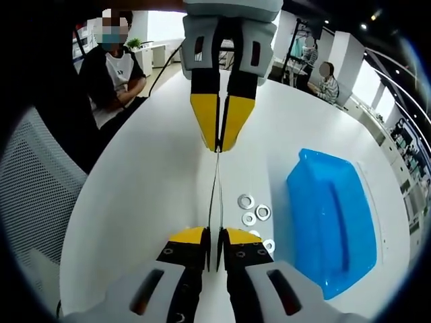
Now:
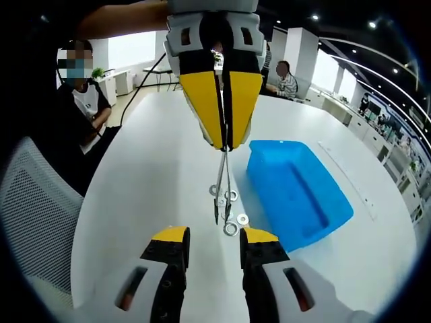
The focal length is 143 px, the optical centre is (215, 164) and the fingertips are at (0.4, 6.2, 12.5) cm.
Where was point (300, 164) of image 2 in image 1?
[341, 187]
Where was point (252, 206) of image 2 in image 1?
[284, 229]
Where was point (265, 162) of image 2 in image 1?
[312, 177]
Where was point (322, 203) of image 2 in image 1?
[351, 239]
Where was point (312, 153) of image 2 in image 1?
[357, 177]
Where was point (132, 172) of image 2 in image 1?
[147, 156]
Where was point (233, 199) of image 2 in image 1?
[263, 218]
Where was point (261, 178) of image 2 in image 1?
[302, 195]
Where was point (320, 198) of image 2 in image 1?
[350, 232]
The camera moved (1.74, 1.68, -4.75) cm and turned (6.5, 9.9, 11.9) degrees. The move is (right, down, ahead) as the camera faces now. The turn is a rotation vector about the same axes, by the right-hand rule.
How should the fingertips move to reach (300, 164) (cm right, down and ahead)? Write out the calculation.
Match in image 1: (341, 187)
Lens distortion: too large to triangulate
Depth ≈ 24.2 cm
Right of the camera ≈ 16.3 cm
Down from the camera ≈ 0.0 cm
From the fingertips = (right, down, depth) - fingertips = (16.3, 0.0, 24.2) - (0.4, 6.2, 12.5) = (15.9, -6.2, 11.7) cm
Between the fingers? no
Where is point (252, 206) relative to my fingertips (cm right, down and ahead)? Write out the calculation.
Match in image 1: (284, 229)
Lens distortion: too large to triangulate
Depth ≈ 18.9 cm
Right of the camera ≈ 5.2 cm
Down from the camera ≈ 5.8 cm
From the fingertips = (right, down, depth) - fingertips = (5.2, 5.8, 18.9) - (0.4, 6.2, 12.5) = (4.8, -0.4, 6.4) cm
Between the fingers? no
